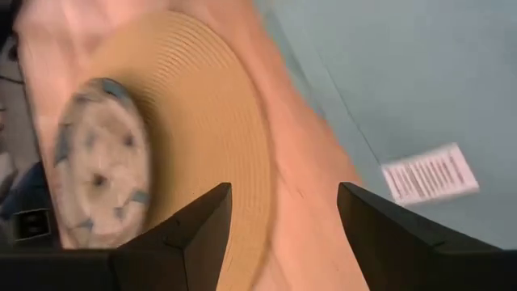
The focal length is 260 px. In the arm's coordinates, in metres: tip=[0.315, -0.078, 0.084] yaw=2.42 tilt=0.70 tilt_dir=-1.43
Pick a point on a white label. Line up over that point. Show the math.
White label: at (424, 175)
Spot straight below the gripper: (342, 180)
Error right in the image: about 0.049 m
Error up in the image: about 0.005 m
Image right, in the arm's axes = (cos(yaw), sin(yaw)) = (cos(2.42), sin(2.42)) = (-0.751, 0.661)
Image up, in the arm's axes = (-sin(yaw), cos(yaw)) = (-0.661, -0.751)
Move = error right * image right + error up * image up = 0.049 * (-0.751, 0.661) + 0.005 * (-0.661, -0.751) = (-0.040, 0.029) m
Goal = tip + move = (0.315, -0.078) + (-0.040, 0.029) = (0.275, -0.049) m
Distance to move = sqrt((-0.040)^2 + 0.029^2) = 0.049 m
Lined up already (within 0.02 m)? 0.049 >= 0.02, so no
